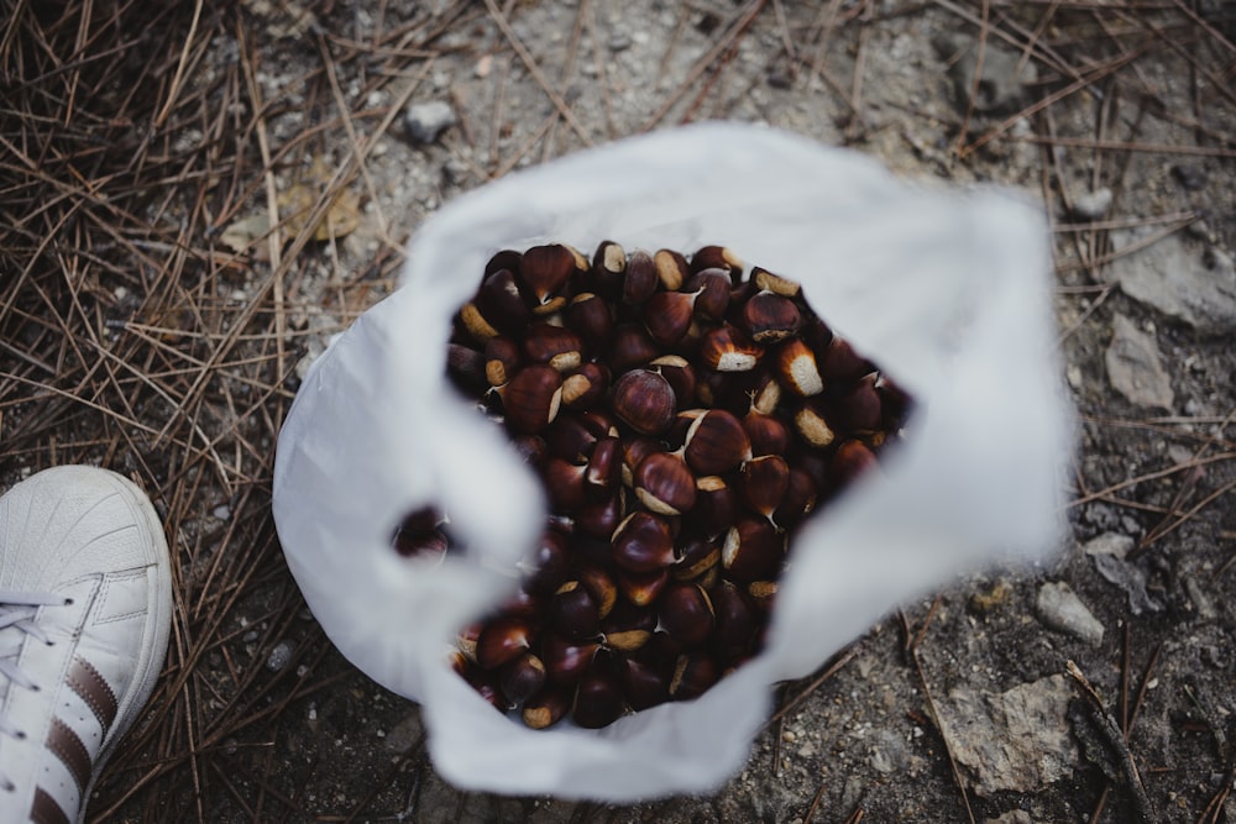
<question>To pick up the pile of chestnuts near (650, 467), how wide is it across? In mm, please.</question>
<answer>It's about 249 mm across.</answer>
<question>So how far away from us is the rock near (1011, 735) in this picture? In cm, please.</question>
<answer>The rock near (1011, 735) sits about 59.6 cm away.</answer>
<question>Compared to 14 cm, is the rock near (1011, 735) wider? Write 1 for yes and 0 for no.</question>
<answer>0</answer>
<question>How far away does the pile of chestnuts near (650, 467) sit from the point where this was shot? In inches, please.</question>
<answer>21.0 in.</answer>
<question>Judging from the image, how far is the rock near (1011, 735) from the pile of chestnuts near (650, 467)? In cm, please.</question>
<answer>approx 25.8 cm</answer>
